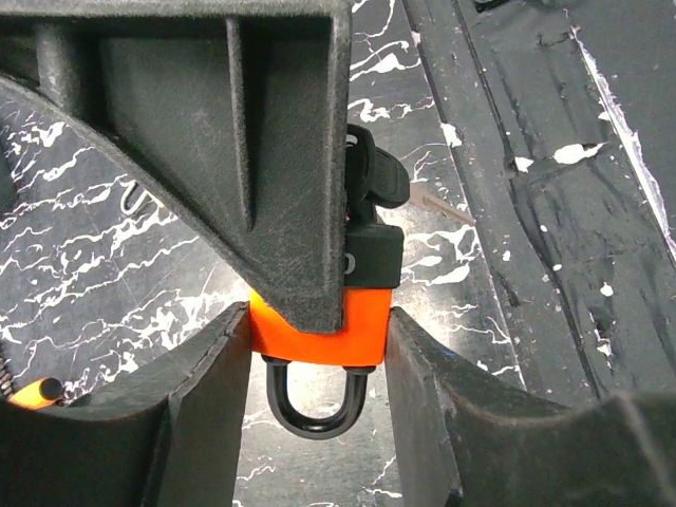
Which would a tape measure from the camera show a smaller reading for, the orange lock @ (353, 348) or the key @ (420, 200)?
the orange lock
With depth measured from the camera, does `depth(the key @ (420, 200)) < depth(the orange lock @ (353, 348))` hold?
no
